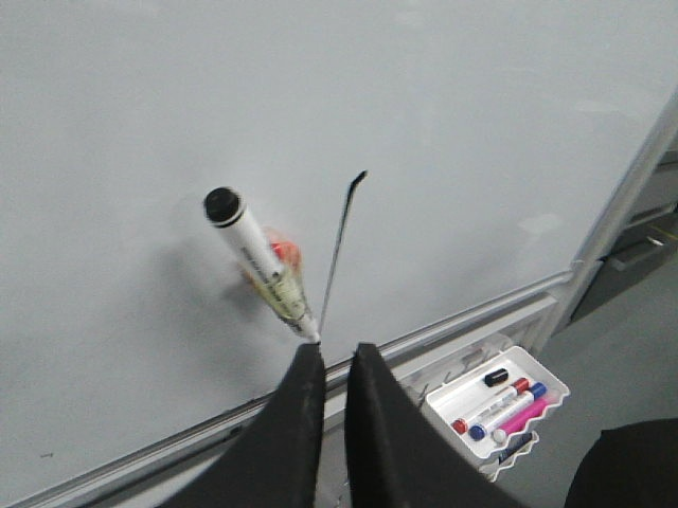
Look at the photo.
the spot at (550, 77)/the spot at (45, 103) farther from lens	The spot at (550, 77).
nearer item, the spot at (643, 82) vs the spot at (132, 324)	The spot at (132, 324).
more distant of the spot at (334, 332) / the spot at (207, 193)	The spot at (334, 332).
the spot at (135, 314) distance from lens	22.9 cm.
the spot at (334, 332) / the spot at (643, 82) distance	35.0 cm.
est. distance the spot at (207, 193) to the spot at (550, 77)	25.0 cm.
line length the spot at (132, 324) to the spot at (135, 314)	0.5 cm.
